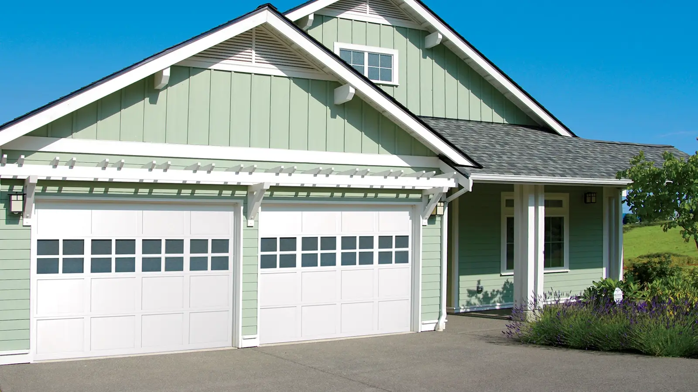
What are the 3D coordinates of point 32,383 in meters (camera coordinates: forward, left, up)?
(7.95, 3.65, -2.17)

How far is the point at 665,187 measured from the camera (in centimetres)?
1121

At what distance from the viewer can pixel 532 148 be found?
567 inches

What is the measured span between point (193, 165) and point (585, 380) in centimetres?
579

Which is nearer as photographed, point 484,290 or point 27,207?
point 27,207

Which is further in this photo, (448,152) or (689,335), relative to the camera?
(448,152)

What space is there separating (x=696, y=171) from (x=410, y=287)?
490cm

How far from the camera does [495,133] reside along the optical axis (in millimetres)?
15102

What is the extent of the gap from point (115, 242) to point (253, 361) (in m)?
2.54

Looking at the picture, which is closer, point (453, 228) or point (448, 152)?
point (448, 152)

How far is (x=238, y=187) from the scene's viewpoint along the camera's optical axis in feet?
33.6

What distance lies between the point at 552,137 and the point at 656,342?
23.6 ft

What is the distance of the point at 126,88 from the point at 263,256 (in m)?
3.19

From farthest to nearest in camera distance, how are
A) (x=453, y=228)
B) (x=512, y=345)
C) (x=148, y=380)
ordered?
(x=453, y=228) → (x=512, y=345) → (x=148, y=380)

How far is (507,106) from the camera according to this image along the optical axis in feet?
53.7

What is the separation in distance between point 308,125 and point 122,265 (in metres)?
3.46

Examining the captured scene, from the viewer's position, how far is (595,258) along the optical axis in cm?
1658

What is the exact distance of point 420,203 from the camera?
11.9 meters

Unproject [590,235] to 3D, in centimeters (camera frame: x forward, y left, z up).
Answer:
(1645, -576, -94)

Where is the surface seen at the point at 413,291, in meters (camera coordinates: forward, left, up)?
(11.89, -1.11, -1.65)

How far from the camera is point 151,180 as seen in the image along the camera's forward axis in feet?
30.3

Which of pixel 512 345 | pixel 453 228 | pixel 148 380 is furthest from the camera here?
pixel 453 228

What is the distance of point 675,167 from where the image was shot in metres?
10.9
